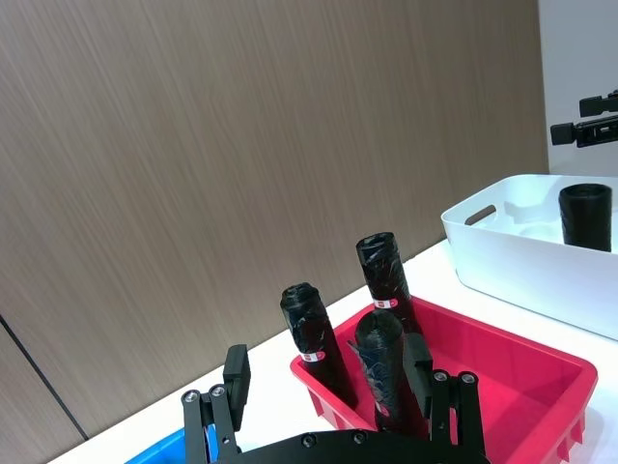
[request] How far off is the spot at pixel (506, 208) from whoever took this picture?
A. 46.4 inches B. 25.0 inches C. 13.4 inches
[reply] B. 25.0 inches
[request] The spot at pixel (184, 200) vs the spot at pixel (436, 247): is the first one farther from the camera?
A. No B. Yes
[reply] A. No
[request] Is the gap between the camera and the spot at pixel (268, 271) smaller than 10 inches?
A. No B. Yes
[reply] A. No
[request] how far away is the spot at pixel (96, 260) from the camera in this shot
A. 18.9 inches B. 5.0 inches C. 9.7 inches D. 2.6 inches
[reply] A. 18.9 inches
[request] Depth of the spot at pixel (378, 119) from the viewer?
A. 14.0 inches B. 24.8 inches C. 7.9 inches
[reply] B. 24.8 inches
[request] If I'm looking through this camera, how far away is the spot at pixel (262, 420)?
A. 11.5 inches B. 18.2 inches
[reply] B. 18.2 inches
